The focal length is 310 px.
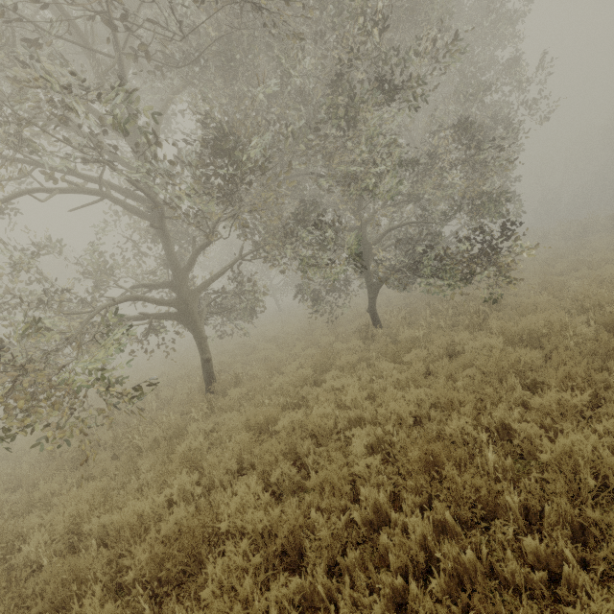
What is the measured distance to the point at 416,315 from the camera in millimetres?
12281

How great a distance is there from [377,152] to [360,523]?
23.9 ft

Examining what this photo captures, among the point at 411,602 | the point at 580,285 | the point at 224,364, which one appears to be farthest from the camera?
the point at 224,364

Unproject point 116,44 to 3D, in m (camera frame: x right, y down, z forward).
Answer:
(-3.87, -5.33, 6.23)

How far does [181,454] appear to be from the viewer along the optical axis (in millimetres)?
5246

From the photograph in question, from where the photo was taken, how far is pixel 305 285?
1347cm

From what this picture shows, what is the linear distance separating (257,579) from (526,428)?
12.2 feet

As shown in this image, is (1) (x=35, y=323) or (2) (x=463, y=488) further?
(1) (x=35, y=323)

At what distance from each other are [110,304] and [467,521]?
828 cm

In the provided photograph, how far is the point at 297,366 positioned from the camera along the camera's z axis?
9.59m

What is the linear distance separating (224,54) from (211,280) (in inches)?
226

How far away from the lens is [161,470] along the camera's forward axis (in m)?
5.58

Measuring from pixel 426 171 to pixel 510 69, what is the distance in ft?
26.5

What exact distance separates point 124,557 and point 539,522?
15.2 feet

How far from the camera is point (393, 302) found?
16312 millimetres

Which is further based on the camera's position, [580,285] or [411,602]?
[580,285]

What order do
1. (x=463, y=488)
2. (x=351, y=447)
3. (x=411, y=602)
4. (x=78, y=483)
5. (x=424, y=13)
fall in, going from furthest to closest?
(x=424, y=13) > (x=78, y=483) > (x=351, y=447) > (x=463, y=488) > (x=411, y=602)

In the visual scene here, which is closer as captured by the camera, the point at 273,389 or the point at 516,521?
the point at 516,521

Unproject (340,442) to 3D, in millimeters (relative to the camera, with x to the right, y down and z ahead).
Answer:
(509, 2087, 4719)

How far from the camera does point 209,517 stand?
144 inches

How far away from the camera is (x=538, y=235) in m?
26.2

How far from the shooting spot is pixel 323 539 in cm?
315
